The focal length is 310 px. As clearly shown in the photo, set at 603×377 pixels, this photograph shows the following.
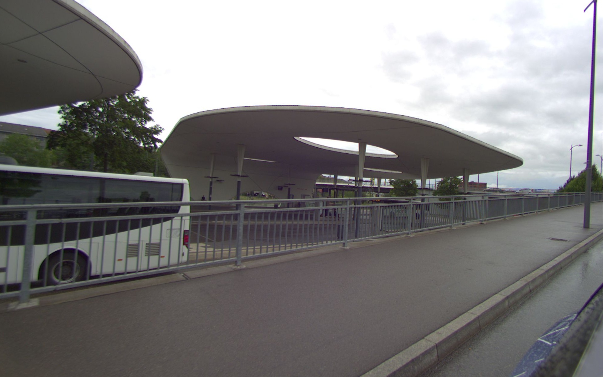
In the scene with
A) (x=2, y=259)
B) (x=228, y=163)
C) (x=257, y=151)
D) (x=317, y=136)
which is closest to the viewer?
(x=2, y=259)

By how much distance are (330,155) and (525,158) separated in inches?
770

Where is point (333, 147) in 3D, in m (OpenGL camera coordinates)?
(3.69, 3.74, -32.30)

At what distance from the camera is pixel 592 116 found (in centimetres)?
1101

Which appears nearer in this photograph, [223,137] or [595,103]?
[595,103]

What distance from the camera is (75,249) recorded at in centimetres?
869

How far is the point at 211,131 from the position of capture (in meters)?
23.9

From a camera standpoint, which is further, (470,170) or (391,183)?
(391,183)

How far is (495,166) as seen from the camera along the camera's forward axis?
3348 centimetres

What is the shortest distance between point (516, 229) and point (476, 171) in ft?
109

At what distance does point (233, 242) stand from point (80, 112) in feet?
39.9

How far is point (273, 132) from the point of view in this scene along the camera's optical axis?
71.4ft

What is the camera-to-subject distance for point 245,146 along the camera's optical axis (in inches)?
1109

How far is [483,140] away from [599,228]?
1509cm

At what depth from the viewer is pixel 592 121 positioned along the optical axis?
36.2 ft

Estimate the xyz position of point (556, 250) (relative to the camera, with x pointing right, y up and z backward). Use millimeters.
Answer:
(5500, -1337, -6609)

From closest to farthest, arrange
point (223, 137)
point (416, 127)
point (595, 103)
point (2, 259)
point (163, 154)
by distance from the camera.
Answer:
point (2, 259), point (595, 103), point (416, 127), point (223, 137), point (163, 154)

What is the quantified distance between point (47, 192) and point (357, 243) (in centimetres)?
1571

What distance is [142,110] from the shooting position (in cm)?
2135

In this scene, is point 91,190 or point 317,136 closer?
point 91,190

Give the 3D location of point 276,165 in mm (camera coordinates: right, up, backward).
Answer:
(-3330, 3098, -50476)

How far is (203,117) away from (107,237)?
13654 mm

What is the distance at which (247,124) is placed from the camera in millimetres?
20806
